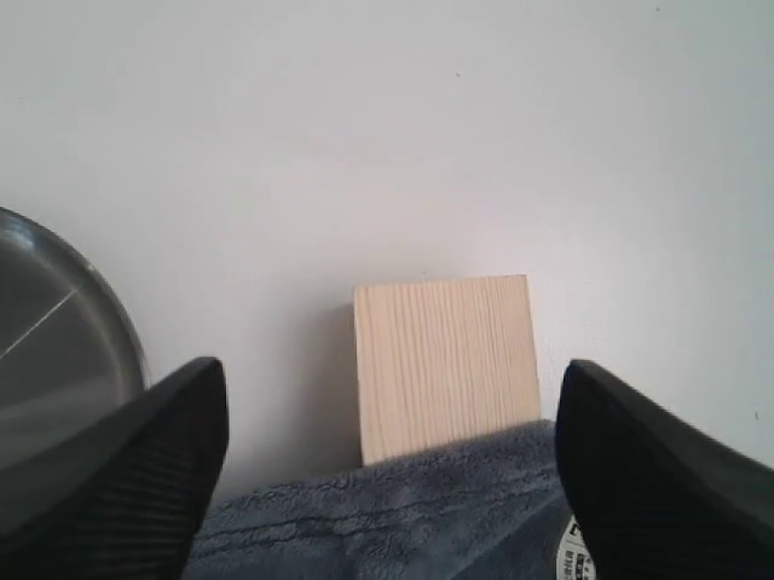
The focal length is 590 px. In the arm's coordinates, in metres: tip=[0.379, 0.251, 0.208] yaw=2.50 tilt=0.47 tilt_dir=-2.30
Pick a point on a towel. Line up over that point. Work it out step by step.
Towel: at (468, 510)
Spot straight below the gripper: (368, 379)
Error right in the picture ≈ 0.042 m
Error up in the picture ≈ -0.052 m
Picture right, in the arm's axes = (cos(yaw), sin(yaw)) = (cos(2.50), sin(2.50)) = (-0.801, 0.598)
Picture up, in the arm's axes = (-sin(yaw), cos(yaw)) = (-0.598, -0.801)
Move = error right · picture right + error up · picture up = 0.042 · (-0.801, 0.598) + (-0.052) · (-0.598, -0.801) = (-0.003, 0.067) m
New position = tip + move = (0.379, 0.251) + (-0.003, 0.067) = (0.376, 0.318) m
Length of the move = √((-0.003)² + 0.067²) = 0.067 m
Lined up before the move (within 0.02 m)? 0.067 ≥ 0.02, so no
